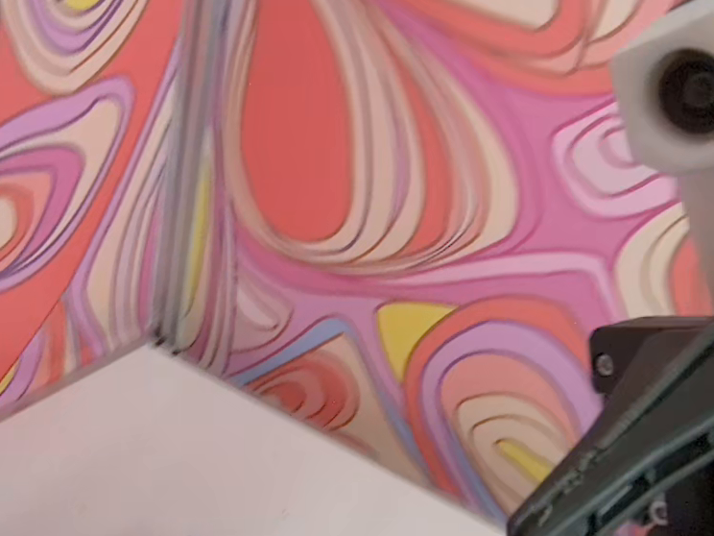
The estimated depth of the point at <195, 363> from the camera is 92 centimetres.
As far as I can tell, the point at <228, 449> is 70 centimetres from the camera.
Of the point at <304, 151> and the point at <608, 434>, the one sitting further away is the point at <304, 151>.
From where the picture was taken, the point at <505, 448> is about 75 centimetres away.
In camera coordinates, the point at <180, 73> has a depth of 80 centimetres.
The point at <417, 288> has a depth from the camera of 75 centimetres.
